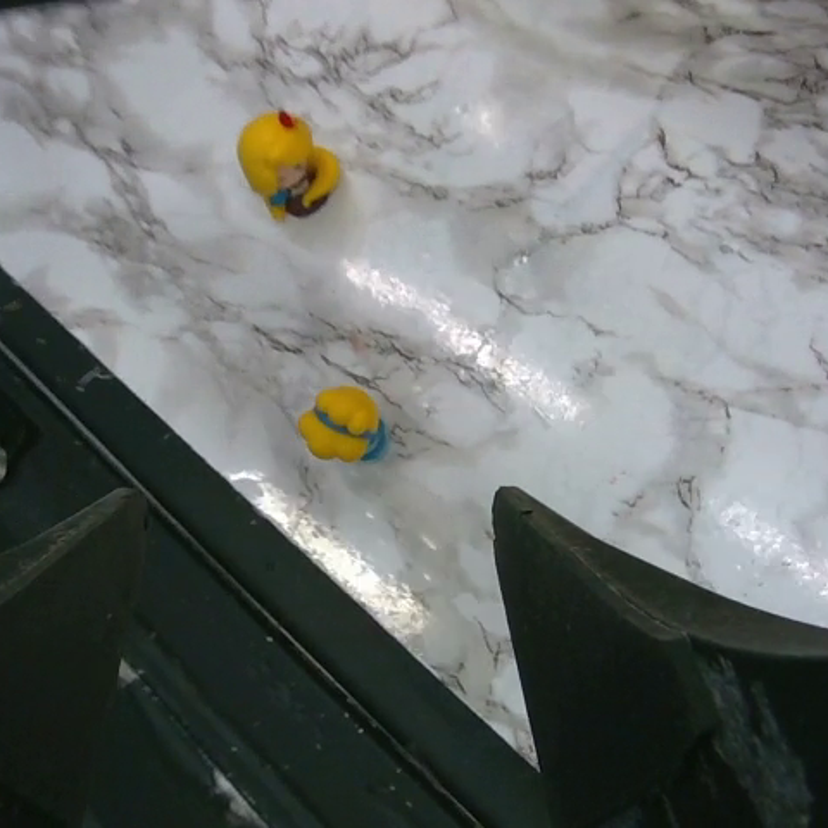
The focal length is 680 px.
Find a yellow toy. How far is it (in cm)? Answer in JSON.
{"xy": [295, 173], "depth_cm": 31.1}
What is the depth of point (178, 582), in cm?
33.0
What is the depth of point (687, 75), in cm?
29.5
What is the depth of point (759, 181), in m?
0.278
